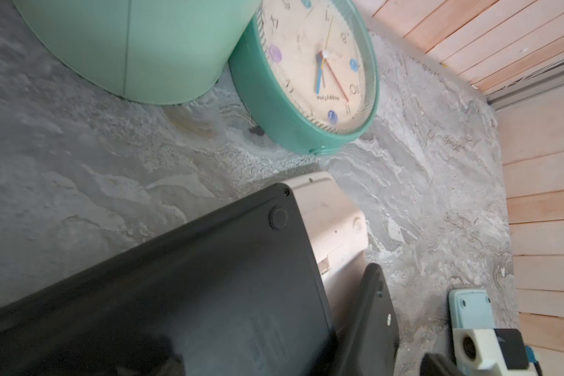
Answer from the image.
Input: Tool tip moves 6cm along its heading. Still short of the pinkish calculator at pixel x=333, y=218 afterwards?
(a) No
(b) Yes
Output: b
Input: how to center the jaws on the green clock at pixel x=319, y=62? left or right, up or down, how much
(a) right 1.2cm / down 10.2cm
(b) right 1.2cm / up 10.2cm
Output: b
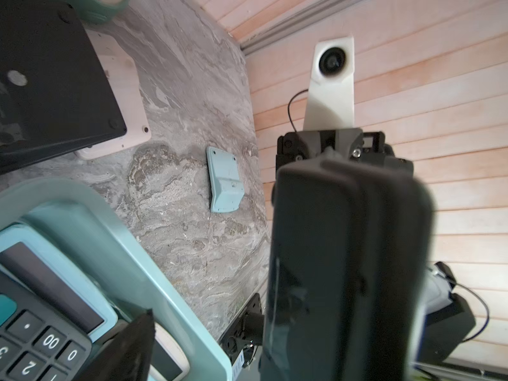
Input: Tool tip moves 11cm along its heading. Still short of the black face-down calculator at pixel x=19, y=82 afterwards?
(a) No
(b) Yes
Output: b
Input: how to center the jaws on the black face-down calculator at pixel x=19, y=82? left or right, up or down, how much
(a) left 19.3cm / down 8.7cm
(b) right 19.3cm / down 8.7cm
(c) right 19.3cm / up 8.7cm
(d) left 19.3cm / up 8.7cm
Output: d
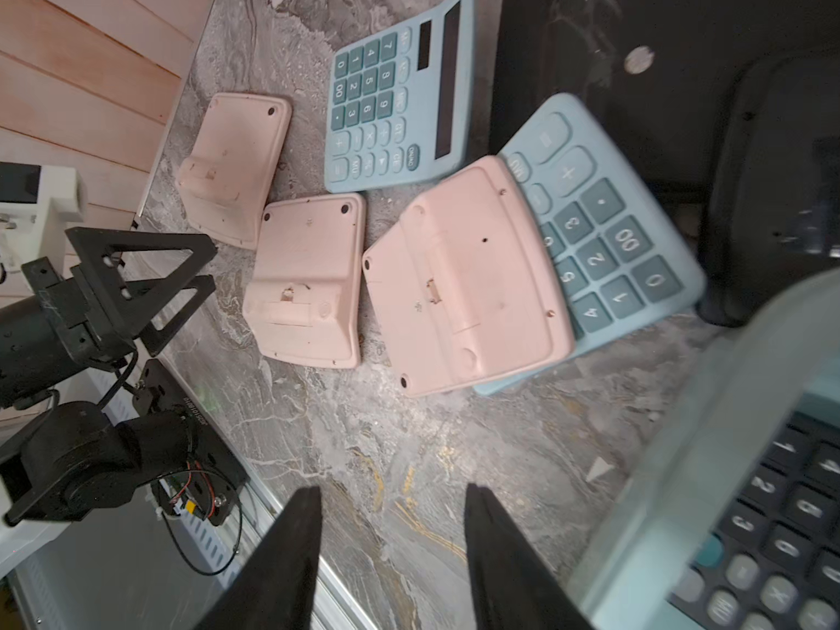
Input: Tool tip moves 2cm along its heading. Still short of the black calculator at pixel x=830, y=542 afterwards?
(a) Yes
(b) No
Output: a
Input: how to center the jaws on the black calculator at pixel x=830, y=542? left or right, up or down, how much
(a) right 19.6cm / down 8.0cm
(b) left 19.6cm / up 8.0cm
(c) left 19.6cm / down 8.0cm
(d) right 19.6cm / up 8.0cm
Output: a
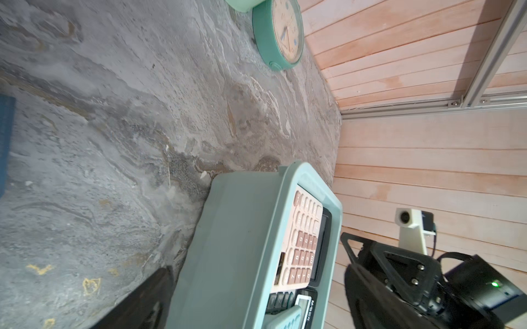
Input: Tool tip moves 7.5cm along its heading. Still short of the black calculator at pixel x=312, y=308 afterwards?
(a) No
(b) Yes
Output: b
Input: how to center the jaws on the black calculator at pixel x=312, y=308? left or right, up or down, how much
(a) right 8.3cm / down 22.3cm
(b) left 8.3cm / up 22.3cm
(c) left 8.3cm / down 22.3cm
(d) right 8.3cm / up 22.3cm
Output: a
